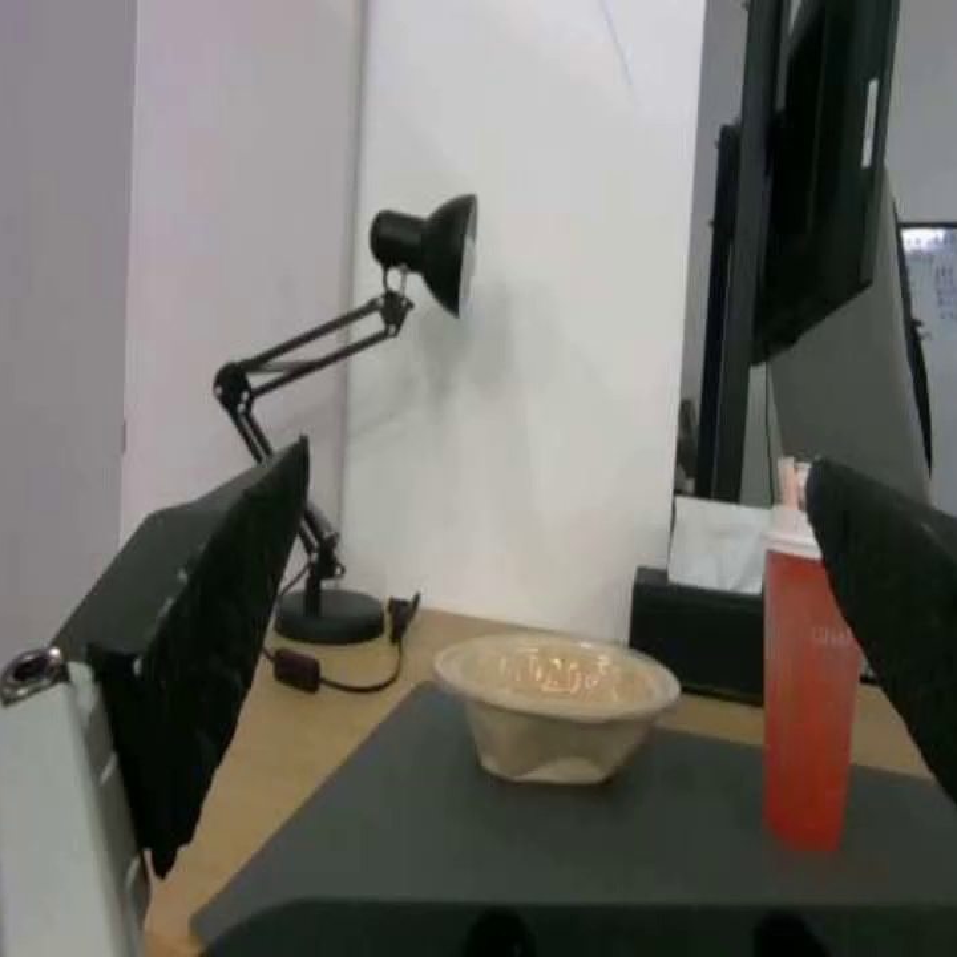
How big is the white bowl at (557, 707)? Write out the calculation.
Real span ≈ 15.6 cm
Edges: (466, 703), (661, 713)
Apparent span = √((661 − 466)² + (713 − 703)²) = 195 px
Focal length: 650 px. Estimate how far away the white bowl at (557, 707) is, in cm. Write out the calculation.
Depth = focal length × real span ÷ apparent span = 650 × 15.6 ÷ 195 = 52.0 cm
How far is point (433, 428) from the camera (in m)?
1.035
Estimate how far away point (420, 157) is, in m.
1.034
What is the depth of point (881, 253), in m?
1.682
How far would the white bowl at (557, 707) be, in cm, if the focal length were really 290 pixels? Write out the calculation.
Depth = focal length × real span ÷ apparent span = 290 × 15.6 ÷ 195 = 23.2 cm
